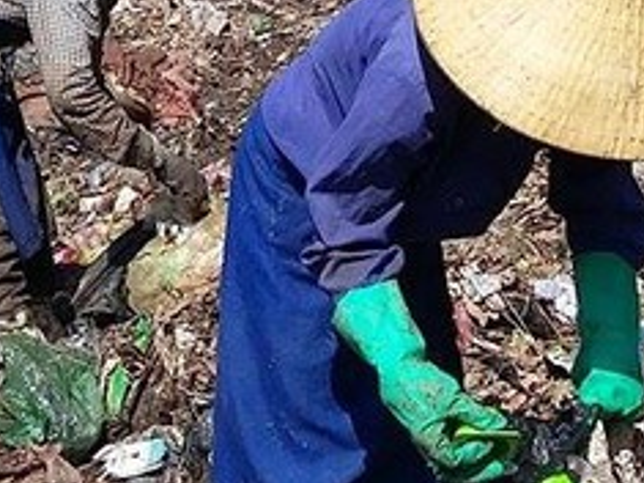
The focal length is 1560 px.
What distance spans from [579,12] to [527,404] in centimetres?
170

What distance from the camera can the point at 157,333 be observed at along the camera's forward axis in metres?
3.45

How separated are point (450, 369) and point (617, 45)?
867mm

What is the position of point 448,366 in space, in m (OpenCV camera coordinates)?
(0.20, 0.20, 2.47)

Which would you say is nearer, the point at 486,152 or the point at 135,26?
the point at 486,152

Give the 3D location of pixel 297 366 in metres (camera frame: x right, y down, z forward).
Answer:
(-0.03, 0.17, 2.19)

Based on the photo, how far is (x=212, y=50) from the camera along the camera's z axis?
580 centimetres

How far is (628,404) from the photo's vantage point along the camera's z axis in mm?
2080

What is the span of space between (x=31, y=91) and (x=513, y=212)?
177 centimetres

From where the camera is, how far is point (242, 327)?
2.28 m

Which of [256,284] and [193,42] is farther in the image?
[193,42]

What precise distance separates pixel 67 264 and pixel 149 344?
774 mm

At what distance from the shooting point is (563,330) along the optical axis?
3596 millimetres

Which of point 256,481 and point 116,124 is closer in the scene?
point 256,481

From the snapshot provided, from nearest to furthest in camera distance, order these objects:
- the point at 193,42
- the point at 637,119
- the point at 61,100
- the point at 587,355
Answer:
1. the point at 637,119
2. the point at 587,355
3. the point at 61,100
4. the point at 193,42

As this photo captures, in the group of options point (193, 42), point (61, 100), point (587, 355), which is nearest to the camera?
point (587, 355)

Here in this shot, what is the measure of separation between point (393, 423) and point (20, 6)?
1.50 meters

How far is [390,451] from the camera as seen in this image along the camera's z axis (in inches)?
90.2

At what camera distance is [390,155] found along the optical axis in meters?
1.82

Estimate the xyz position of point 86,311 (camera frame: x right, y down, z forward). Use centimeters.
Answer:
(-55, 16, 367)

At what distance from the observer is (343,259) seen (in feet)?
6.20

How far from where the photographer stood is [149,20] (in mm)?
6057

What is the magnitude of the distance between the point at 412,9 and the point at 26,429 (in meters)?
1.63
